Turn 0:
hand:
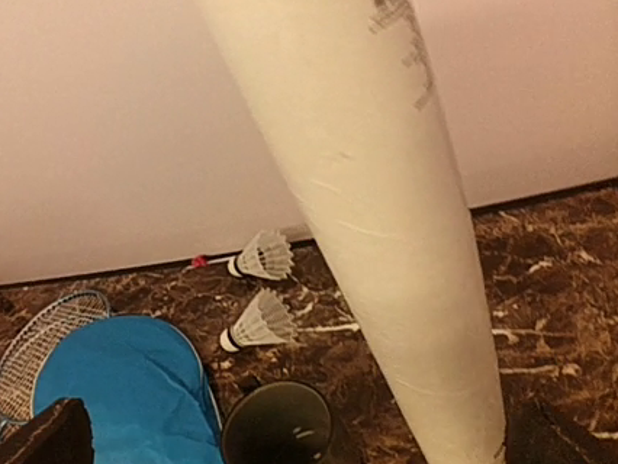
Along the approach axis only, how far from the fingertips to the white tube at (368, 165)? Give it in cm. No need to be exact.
8
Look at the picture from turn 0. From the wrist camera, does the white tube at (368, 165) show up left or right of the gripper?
right
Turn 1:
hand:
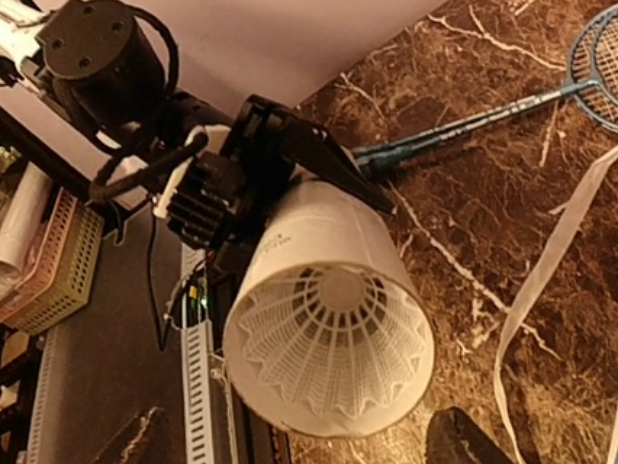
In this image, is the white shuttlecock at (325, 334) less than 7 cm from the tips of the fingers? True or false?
False
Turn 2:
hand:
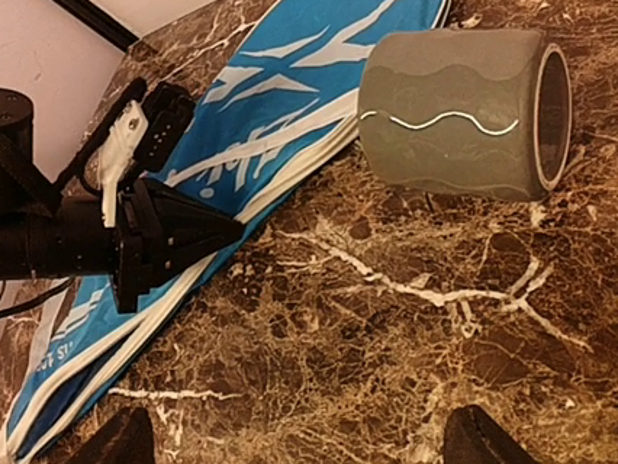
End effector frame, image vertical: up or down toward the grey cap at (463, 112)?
up
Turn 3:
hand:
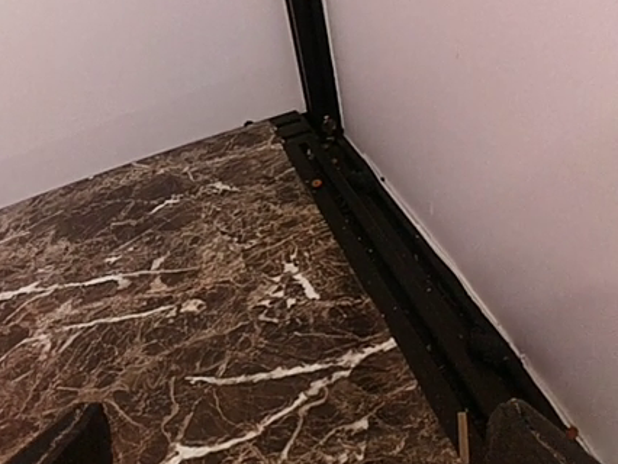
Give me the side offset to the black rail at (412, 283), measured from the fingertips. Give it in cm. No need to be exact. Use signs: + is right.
7
